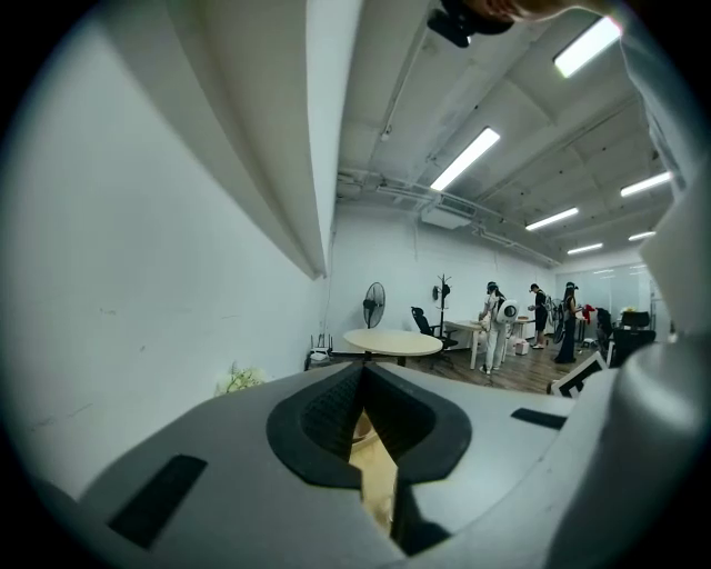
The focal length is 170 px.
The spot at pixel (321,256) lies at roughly 55.9 inches from the camera.
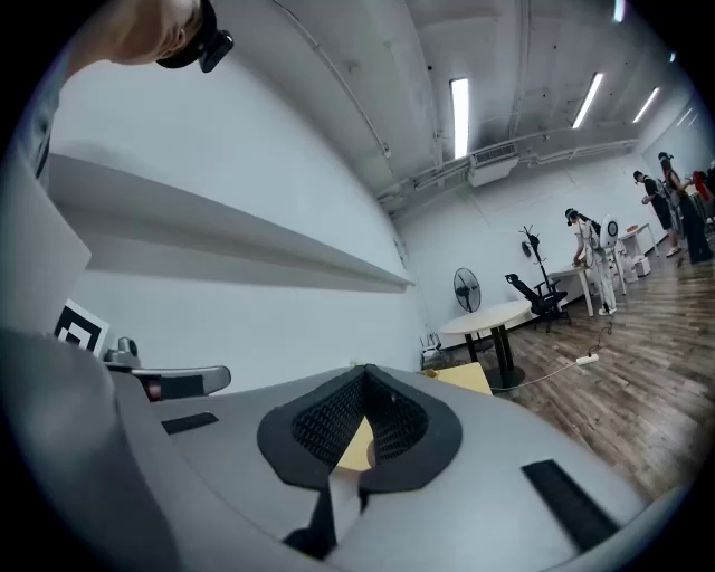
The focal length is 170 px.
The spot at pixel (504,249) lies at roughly 101.3 inches from the camera.
